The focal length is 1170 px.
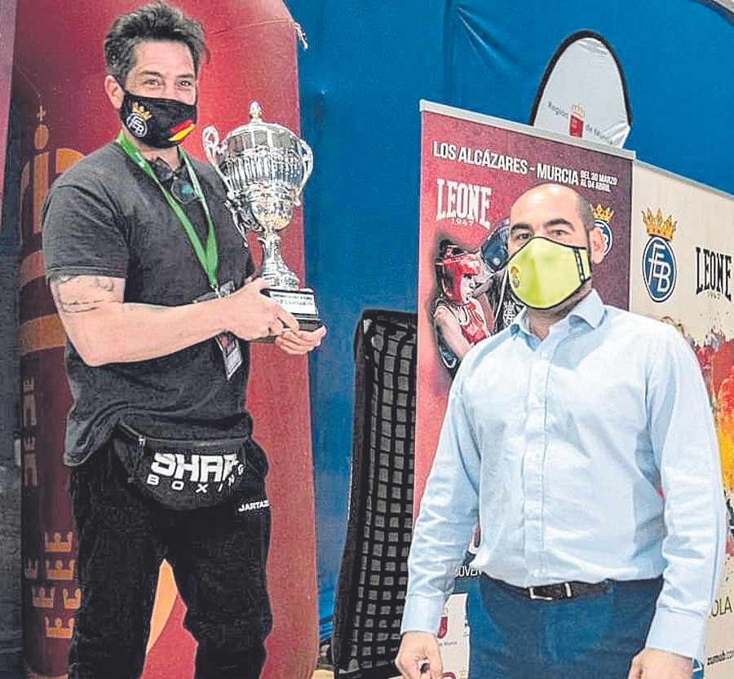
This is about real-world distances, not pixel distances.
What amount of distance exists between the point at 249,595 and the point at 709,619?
1.78 meters

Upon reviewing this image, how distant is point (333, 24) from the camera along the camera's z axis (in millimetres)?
2939

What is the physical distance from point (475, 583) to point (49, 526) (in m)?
1.09

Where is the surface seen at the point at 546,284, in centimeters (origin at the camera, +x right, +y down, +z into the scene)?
(35, -11, 229)

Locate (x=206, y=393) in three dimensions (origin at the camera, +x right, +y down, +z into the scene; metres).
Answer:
(-0.31, 0.10, 2.27)

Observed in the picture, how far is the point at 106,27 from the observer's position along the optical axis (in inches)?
86.5

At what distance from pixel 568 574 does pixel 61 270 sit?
3.51 ft

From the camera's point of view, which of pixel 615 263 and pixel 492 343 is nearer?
pixel 492 343

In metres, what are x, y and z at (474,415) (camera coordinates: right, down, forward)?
(0.21, 0.15, 2.24)

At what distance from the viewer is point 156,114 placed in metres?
2.20

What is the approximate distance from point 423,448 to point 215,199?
77 cm

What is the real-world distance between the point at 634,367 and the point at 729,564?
184cm

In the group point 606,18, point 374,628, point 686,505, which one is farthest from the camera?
point 606,18

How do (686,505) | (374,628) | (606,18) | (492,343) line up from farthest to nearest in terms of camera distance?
1. (606,18)
2. (374,628)
3. (492,343)
4. (686,505)

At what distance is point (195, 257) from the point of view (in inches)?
87.7

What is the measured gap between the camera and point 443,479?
225 centimetres

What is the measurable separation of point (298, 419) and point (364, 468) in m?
0.45

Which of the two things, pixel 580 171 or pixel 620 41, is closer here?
pixel 580 171

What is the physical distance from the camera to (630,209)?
10.7 ft

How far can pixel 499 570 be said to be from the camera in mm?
2174

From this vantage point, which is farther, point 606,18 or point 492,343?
point 606,18

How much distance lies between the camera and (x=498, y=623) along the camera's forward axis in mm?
2152

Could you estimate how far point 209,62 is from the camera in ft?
7.52
